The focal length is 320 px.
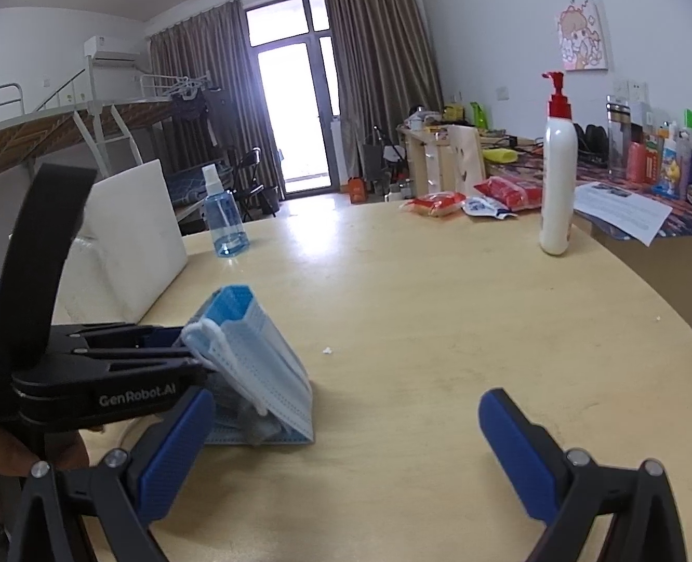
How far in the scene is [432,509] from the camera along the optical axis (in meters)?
0.11

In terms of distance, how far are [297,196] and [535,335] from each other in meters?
3.81

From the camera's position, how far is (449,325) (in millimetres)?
225

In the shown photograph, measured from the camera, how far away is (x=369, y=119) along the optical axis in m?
3.17

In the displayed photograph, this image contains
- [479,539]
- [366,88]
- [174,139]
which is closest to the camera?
[479,539]

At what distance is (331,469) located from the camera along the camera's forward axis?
0.14 meters

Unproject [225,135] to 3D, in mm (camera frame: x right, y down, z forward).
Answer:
(-1329, -1636, 3109)

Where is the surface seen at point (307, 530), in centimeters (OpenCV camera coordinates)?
(-1.8, 11.2, 11.1)

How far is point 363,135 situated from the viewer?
3234mm

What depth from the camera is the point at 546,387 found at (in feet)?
0.52

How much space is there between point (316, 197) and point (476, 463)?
3.74m

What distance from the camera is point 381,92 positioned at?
3.03 metres

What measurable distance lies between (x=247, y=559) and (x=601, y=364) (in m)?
0.24

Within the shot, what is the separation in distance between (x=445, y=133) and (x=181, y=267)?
1.47 m

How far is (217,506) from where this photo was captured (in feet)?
0.40

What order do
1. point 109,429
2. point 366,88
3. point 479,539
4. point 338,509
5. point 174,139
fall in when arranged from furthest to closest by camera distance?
point 174,139, point 366,88, point 109,429, point 338,509, point 479,539

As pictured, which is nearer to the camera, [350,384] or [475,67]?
[350,384]

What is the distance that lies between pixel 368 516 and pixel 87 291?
341 millimetres

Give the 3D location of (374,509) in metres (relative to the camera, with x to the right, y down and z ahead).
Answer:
(0.013, 0.103, 0.117)

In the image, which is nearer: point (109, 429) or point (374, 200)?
point (109, 429)

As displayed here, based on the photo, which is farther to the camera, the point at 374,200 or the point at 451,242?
the point at 374,200

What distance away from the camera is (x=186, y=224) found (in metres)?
2.87

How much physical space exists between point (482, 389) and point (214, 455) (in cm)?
16.1
